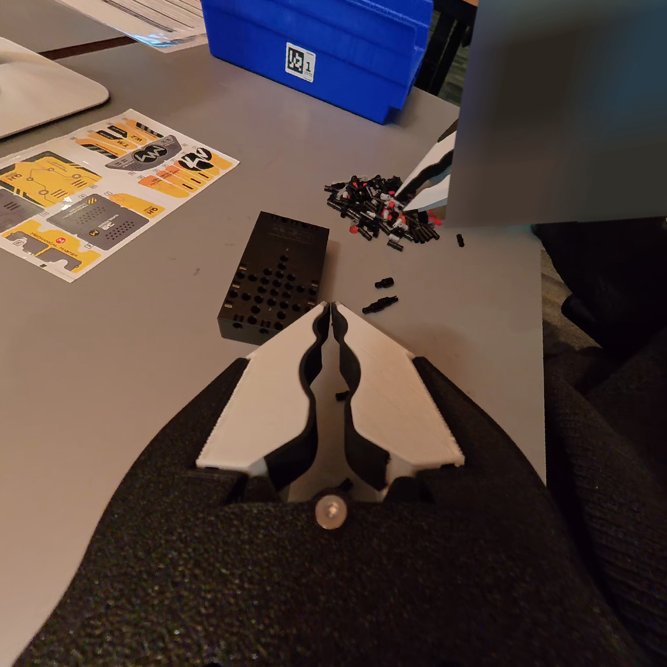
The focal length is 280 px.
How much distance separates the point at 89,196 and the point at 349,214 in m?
0.217

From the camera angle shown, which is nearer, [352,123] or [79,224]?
[79,224]

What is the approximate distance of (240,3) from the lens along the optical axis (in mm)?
341

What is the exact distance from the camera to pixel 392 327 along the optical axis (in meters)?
0.222

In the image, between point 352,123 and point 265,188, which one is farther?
point 352,123

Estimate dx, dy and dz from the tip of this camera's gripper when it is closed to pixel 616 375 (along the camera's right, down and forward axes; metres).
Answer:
(0.242, 0.051, 0.087)

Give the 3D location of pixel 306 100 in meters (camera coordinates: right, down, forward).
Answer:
(-0.037, -0.328, 0.394)

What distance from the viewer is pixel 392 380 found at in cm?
8.7

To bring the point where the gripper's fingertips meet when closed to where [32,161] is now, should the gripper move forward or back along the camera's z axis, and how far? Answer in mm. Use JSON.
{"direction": "forward", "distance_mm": 74}

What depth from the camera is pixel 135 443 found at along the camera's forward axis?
145mm

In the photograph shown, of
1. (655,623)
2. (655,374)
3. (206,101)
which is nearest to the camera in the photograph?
(655,623)

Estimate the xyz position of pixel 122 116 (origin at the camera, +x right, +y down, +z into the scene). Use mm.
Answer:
(-213, -219, 282)

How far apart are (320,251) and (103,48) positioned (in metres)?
0.416

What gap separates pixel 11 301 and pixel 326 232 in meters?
0.204

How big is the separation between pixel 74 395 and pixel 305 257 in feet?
0.519

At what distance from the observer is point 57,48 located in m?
0.319

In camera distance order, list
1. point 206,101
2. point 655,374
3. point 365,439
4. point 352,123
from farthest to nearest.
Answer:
point 352,123 → point 206,101 → point 655,374 → point 365,439

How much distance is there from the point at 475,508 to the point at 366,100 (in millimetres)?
485

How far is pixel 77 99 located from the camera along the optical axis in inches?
10.81

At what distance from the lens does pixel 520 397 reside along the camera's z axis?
0.705 ft

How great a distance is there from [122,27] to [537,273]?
624 mm

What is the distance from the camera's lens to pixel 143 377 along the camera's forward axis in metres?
0.163

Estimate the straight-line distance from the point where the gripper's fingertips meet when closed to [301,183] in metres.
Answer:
0.202

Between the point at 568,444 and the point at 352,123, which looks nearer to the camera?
the point at 568,444

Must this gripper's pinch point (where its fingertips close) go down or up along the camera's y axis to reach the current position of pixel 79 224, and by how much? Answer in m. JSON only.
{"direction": "up", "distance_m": 0.065}

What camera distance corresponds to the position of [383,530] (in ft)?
0.162

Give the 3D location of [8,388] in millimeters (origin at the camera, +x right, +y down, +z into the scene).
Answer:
(-169, 29, 145)
